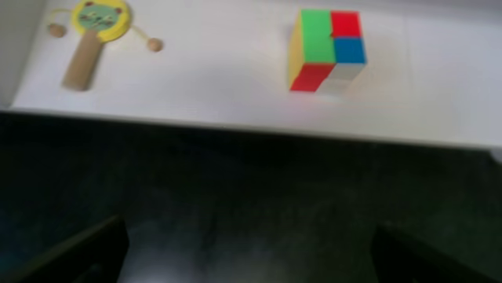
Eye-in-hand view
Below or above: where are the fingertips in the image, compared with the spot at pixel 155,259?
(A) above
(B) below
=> A
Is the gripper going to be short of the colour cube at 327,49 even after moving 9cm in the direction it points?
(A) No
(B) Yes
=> B
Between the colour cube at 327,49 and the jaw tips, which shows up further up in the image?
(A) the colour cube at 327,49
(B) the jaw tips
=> A
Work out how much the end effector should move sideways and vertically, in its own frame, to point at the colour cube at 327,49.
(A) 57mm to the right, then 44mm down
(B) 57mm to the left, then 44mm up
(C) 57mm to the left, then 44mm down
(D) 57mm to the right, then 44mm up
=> D
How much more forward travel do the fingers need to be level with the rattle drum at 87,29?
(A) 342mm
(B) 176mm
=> B
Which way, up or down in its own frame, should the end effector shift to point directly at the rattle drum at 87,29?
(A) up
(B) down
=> A
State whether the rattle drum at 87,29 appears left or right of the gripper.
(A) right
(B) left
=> B
